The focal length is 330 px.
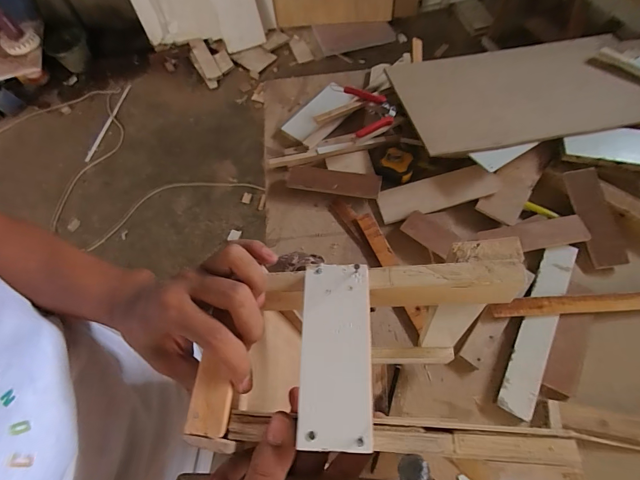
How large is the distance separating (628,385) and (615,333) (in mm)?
83

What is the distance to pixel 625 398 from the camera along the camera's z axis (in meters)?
0.535

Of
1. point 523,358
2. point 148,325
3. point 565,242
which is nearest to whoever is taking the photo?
point 148,325

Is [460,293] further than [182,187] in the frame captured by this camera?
No

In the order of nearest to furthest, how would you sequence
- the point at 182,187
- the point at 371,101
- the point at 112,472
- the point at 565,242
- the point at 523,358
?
the point at 112,472 → the point at 523,358 → the point at 565,242 → the point at 371,101 → the point at 182,187

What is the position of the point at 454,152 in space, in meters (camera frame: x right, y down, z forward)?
(0.268, -0.175, 0.661)

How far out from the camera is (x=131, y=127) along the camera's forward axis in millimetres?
1855

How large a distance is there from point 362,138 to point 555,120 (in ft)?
1.286

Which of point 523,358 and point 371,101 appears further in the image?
point 371,101

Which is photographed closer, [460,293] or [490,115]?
[460,293]

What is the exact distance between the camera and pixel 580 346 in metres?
0.567

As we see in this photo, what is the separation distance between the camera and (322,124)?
0.746 metres

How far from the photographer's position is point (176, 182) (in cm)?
166.8

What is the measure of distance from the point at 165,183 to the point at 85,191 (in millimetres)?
426

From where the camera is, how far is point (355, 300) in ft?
0.746

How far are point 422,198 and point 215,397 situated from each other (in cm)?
56.9

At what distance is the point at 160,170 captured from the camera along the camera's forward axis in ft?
5.588

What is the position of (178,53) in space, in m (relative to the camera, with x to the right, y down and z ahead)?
(-0.904, -1.186, 2.045)

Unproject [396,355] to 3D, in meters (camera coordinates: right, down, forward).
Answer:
(0.119, 0.181, 0.517)

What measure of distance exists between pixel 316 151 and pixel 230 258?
54.2 centimetres

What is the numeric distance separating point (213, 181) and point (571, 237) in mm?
1537

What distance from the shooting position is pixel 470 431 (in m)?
0.203

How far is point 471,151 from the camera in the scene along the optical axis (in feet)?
2.165
